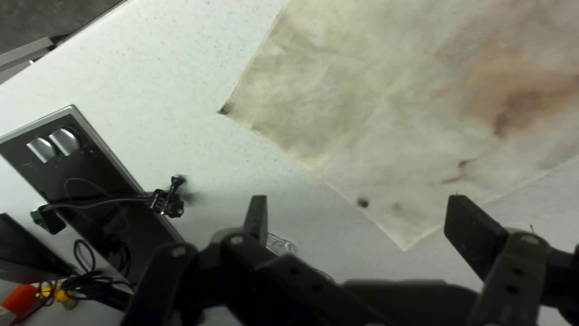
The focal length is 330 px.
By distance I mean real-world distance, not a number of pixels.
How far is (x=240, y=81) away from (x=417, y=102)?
0.608 feet

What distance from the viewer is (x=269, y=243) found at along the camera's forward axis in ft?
1.74

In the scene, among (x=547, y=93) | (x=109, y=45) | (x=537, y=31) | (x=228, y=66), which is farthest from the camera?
(x=109, y=45)

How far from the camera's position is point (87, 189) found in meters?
0.62

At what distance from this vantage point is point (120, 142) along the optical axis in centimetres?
51.4

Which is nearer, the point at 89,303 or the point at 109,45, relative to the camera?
the point at 109,45

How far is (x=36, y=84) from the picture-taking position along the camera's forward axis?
493 millimetres

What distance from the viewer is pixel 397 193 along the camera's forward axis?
0.38 meters

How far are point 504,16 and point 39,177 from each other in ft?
2.57

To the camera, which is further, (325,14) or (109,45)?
(109,45)

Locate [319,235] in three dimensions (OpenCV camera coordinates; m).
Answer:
(0.041, 0.105, 0.484)

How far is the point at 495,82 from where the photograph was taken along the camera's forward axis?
270 mm

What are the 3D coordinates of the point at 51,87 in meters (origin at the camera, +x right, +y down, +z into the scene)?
(-0.349, -0.112, 0.486)

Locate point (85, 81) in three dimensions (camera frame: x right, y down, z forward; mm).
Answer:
(-282, -113, 457)

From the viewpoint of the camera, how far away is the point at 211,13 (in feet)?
1.08

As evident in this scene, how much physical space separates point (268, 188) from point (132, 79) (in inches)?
8.84

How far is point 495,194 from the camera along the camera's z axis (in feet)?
1.11

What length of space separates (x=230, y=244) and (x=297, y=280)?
33mm

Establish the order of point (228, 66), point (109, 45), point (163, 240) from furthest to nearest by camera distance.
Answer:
point (163, 240), point (109, 45), point (228, 66)

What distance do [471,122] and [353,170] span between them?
13.3cm

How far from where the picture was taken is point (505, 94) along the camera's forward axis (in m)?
0.28

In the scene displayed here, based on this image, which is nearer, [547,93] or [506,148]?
[547,93]
